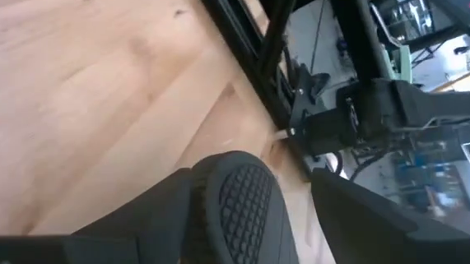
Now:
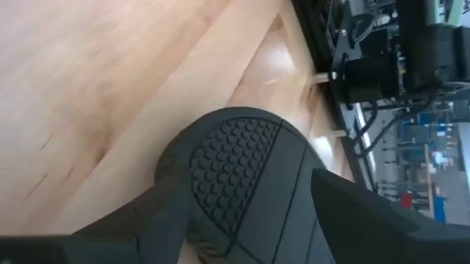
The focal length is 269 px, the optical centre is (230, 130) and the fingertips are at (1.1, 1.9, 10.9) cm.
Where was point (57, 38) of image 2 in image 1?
out of view
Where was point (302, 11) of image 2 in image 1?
[254, 77]
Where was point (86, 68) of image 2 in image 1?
[20, 151]
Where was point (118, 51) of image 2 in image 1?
[54, 133]
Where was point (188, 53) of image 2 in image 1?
[127, 129]
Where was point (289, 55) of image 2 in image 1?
[245, 117]
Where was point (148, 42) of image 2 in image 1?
[86, 123]
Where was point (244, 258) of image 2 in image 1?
out of view
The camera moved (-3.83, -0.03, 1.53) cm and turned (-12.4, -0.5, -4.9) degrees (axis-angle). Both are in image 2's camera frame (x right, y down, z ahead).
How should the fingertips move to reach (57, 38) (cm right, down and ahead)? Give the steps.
In image 1: out of view, so can't triangulate
Depth by eye ≈ 10.1 cm
Right of the camera = (x − centre x) × depth ÷ focal length = (57 − 230) × 10.1 ÷ 269 = -6.5 cm
Down from the camera = (y − centre y) × depth ÷ focal length = (38 − 130) × 10.1 ÷ 269 = -3.5 cm
From the fingertips = (right, down, depth) − fingertips = (-6.5, -3.5, 10.1) − (1.1, 1.9, 10.9) = (-7.6, -5.4, -0.8) cm
Between the fingers? no
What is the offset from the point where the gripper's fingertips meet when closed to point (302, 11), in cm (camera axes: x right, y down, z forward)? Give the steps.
In image 1: (254, 77)
Lens distortion: small
Corrected for the turn = (254, 77) rotated by (12.4, 0.5, 4.9) degrees = (265, 15)
Disparity in x = 265 − 302 = -37 px
Pixels from centre = 265 − 230 = 35 px
Depth = (focal length × move right − pixels from centre × move ahead) ÷ disparity = (269 × (-3.83) − 35 × 1.53) ÷ (-37) = (-1030.27 − 53.55) ÷ (-37) = -1083.82 ÷ (-37) = 29.3 cm
Right of the camera = (x − centre x) × depth ÷ focal length = (302 − 230) × 29.3 ÷ 269 = 7.8 cm
Down from the camera = (y − centre y) × depth ÷ focal length = (11 − 130) × 29.3 ÷ 269 = -13.0 cm
From the fingertips = (right, down, depth) − fingertips = (7.8, -13.0, 29.3) − (1.1, 1.9, 10.9) = (6.7, -14.9, 18.4) cm
Between the fingers? no
